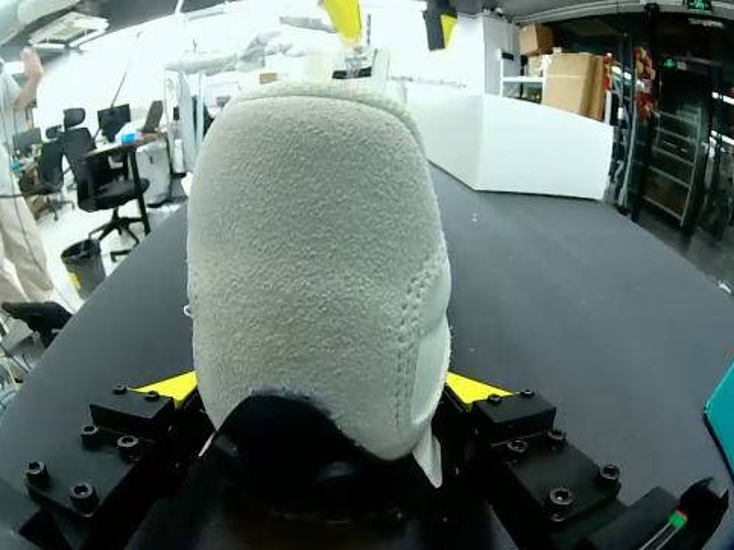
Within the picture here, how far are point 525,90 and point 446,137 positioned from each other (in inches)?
189.19

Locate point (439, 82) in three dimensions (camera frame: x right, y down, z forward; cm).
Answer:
(107.2, -258.4, 375.8)

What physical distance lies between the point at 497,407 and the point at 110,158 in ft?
8.338

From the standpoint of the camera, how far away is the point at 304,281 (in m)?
0.060

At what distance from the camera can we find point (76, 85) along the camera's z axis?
2.754 m

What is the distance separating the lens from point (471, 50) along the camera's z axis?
3.865 m

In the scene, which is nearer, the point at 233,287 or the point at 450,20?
the point at 233,287

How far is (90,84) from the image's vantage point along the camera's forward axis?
9.426 feet

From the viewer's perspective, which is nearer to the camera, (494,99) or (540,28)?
(494,99)

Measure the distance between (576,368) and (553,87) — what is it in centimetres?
382.5

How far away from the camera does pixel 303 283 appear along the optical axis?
0.060 metres

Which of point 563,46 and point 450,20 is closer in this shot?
point 450,20

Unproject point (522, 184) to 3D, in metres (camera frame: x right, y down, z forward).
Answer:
(0.245, -0.136, 0.446)

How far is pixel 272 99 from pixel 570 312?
225 mm

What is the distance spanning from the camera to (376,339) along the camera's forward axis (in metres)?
0.064

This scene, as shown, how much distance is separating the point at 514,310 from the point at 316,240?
0.177 m

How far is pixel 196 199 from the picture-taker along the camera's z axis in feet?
0.208

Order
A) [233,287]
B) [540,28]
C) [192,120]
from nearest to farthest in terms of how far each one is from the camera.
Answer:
[233,287] < [192,120] < [540,28]

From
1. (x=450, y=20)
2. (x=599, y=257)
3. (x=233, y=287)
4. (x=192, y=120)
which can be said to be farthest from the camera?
(x=192, y=120)

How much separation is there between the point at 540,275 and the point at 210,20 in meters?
2.353

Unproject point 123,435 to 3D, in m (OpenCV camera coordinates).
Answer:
(-0.060, 0.042, 0.057)

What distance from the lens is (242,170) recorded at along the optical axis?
2.28 inches

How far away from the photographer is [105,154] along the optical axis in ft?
4.198
